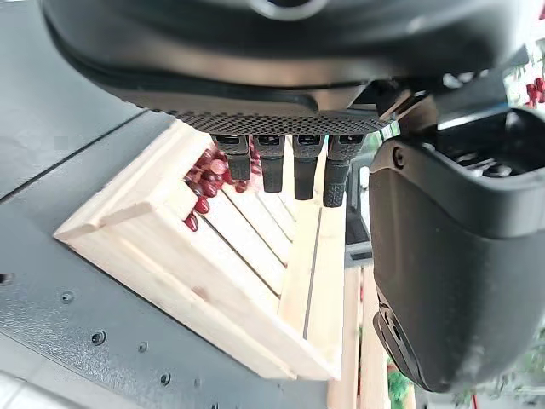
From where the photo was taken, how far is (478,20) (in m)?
0.043

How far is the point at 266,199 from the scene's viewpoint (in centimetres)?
49.3

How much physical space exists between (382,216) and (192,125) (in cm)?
6.9

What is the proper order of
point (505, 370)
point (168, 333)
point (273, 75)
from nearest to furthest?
point (273, 75) < point (505, 370) < point (168, 333)

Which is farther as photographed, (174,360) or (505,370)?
(174,360)

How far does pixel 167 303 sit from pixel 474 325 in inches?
10.63

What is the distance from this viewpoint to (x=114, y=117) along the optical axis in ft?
0.911

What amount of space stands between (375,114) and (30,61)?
0.313 m

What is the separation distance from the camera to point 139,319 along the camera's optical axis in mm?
265

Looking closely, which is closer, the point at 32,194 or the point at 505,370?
the point at 505,370

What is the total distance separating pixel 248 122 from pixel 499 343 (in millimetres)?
94

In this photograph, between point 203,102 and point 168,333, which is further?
point 168,333

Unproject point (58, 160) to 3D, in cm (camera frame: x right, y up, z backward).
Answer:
(-20.4, 4.7, -22.8)

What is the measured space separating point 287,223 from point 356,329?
330 millimetres

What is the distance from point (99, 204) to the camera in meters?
0.211

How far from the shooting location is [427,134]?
62 mm

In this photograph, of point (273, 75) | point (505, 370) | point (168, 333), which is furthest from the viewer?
point (168, 333)

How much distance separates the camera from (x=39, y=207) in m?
0.211

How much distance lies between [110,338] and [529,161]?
31.3cm

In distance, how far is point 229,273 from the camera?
22.4 centimetres

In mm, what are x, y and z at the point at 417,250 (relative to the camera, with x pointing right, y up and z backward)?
(37, -11, -75)

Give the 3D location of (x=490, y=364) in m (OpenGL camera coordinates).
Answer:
(0.059, -0.044, -0.075)

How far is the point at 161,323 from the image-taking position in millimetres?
285
